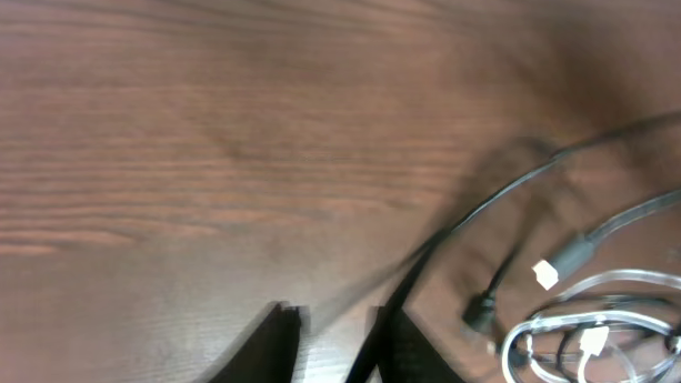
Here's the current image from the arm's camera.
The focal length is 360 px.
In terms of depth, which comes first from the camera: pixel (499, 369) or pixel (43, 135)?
pixel (43, 135)
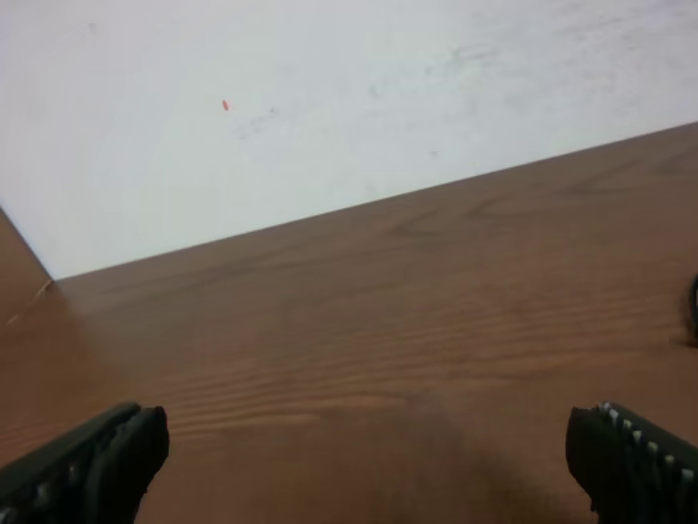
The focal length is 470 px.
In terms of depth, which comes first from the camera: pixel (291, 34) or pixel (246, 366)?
pixel (246, 366)
